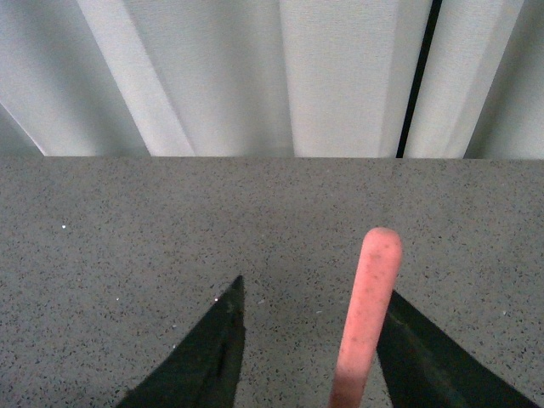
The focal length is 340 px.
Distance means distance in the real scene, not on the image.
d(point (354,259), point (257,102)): 211 mm
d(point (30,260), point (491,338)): 418 mm
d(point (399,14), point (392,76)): 55 mm
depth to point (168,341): 266 mm
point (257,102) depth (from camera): 391 mm
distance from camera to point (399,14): 270 mm
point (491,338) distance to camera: 243 mm
